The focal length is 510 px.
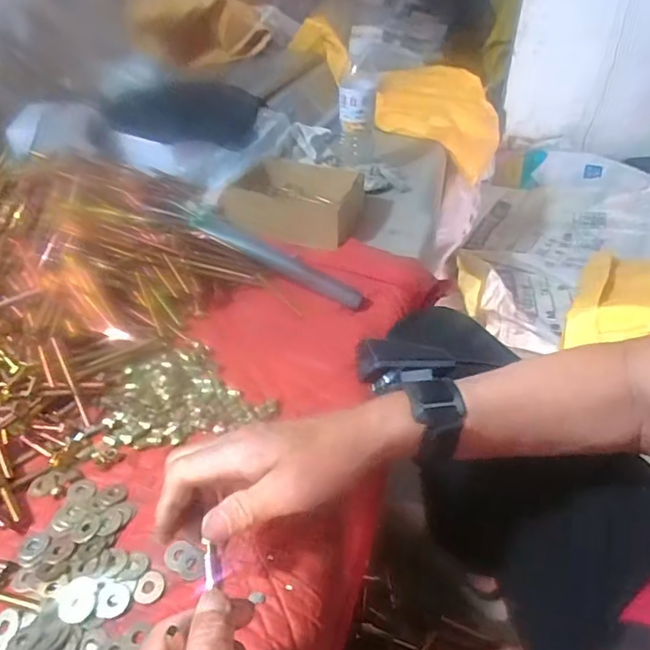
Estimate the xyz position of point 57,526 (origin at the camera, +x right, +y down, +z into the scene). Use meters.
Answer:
(-0.212, 0.160, 0.403)

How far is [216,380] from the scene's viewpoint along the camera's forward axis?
527mm

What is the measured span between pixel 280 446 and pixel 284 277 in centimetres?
38.9

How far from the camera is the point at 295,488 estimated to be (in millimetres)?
291

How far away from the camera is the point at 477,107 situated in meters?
1.26

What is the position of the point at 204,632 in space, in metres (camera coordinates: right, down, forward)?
(-0.058, 0.149, 0.245)

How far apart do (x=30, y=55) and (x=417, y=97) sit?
87.9 centimetres

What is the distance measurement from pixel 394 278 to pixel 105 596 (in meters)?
0.47

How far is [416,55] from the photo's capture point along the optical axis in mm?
2373

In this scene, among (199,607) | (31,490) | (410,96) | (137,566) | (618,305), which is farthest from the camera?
(410,96)

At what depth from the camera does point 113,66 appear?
48.32 inches

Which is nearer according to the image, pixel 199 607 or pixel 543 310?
pixel 199 607

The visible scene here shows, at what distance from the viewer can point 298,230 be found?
73.2 cm

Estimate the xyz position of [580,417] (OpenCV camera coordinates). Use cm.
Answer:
(16.8, 6.1, 33.7)

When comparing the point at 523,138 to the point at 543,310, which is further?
the point at 523,138

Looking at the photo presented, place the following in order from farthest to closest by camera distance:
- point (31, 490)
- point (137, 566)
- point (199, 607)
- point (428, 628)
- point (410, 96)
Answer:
point (410, 96) > point (428, 628) > point (31, 490) > point (137, 566) > point (199, 607)

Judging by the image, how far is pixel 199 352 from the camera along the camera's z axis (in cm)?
56.0

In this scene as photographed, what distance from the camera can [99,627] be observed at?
342 millimetres

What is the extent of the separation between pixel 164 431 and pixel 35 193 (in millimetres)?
432

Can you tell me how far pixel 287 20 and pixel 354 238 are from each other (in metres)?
1.12

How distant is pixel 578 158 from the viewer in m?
1.68

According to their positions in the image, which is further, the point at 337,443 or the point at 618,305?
the point at 618,305

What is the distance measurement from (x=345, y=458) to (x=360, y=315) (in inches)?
12.90
